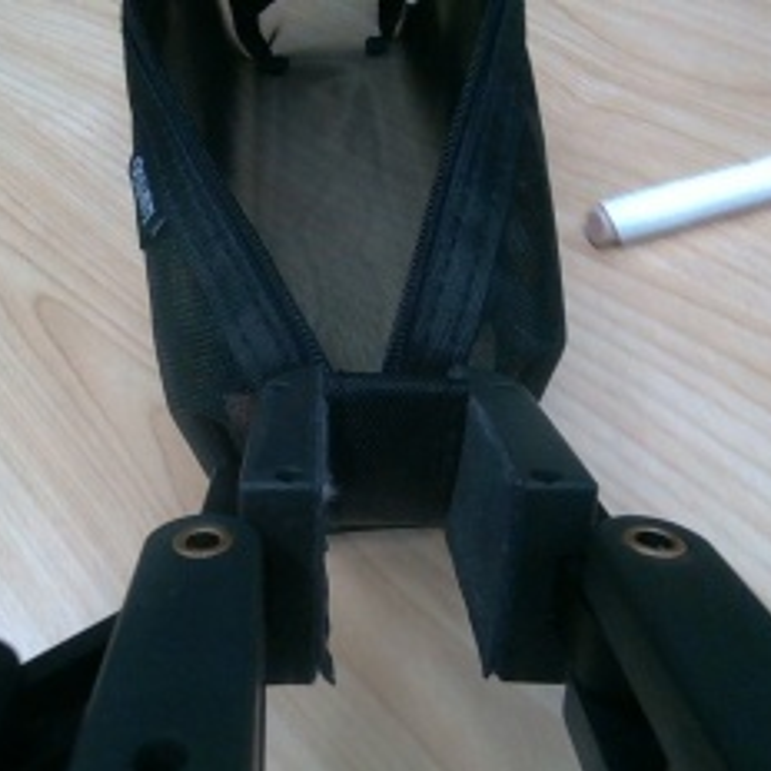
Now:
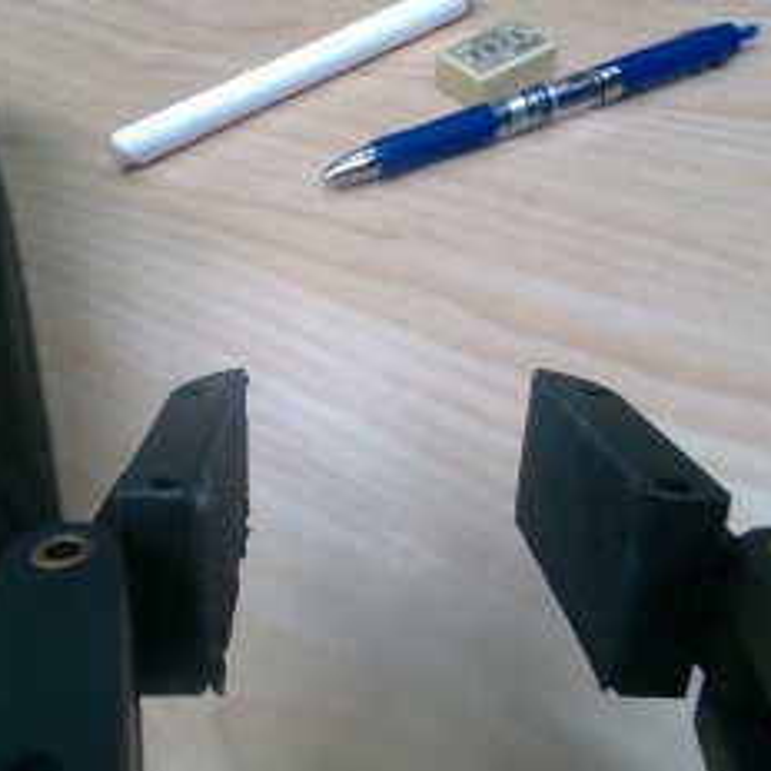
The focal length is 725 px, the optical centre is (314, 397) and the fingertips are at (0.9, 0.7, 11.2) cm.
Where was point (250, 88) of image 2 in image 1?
[764, 180]
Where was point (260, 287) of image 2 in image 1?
out of view
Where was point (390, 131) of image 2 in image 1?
out of view
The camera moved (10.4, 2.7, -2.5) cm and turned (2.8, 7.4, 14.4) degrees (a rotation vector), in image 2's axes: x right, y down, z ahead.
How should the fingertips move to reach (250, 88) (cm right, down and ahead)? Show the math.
Match in image 1: (764, 180)
Lens distortion: small
Corrected for the turn = (764, 180) rotated by (-2.8, -7.4, -14.4) degrees = (582, 145)
Disparity in x = 582 − 250 = 332 px
Pixels from centre = 582 − 314 = 268 px
Depth = (focal length × move right − pixels from centre × move ahead) / disparity = (725 × 10.4 − 268 × (-2.5)) / 332 = (7540 − (-670)) / 332 = 8210 / 332 = 24.7 cm
Right of the camera = (x − centre x) × depth / focal length = (250 − 314) × 24.7 / 725 = -2.2 cm
Down from the camera = (y − centre y) × depth / focal length = (88 − 397) × 24.7 / 725 = -10.5 cm
From the fingertips = (right, down, depth) − fingertips = (-2.2, -10.5, 24.7) − (0.9, 0.7, 11.2) = (-3.1, -11.2, 13.5) cm
Between the fingers? no
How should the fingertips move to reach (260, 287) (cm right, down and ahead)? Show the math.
Match in image 1: out of view, so can't triangulate
Depth by eye ≈ 20.1 cm
Right of the camera = (x − centre x) × depth / focal length = (260 − 314) × 20.1 / 725 = -1.5 cm
Down from the camera = (y − centre y) × depth / focal length = (287 − 397) × 20.1 / 725 = -3.0 cm
From the fingertips = (right, down, depth) − fingertips = (-1.5, -3.0, 20.1) − (0.9, 0.7, 11.2) = (-2.4, -3.7, 8.9) cm
Between the fingers? no
